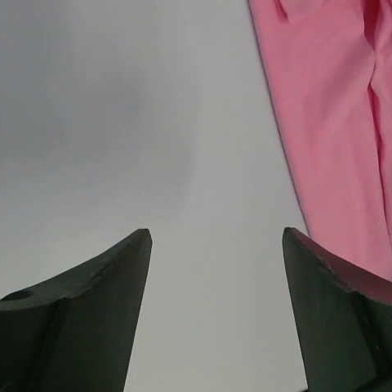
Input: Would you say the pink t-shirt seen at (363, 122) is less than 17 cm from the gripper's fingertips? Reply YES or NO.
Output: NO
